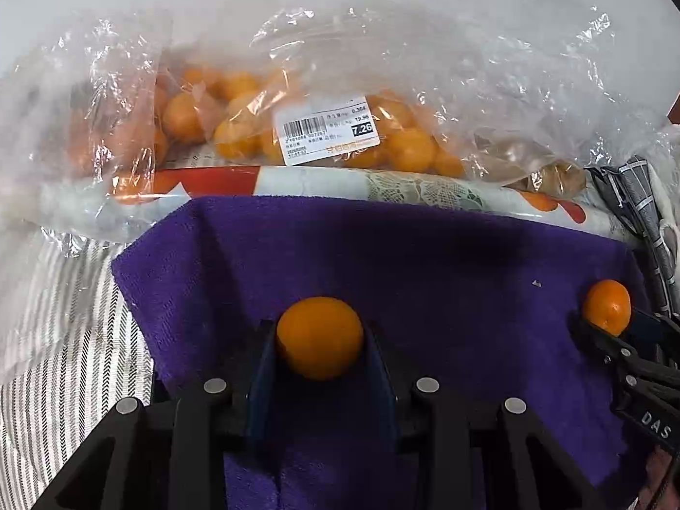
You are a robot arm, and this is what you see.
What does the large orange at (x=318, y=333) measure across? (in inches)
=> 1.2
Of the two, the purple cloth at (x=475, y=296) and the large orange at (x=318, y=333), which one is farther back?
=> purple cloth
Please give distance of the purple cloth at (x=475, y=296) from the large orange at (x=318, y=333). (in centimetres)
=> 9.5
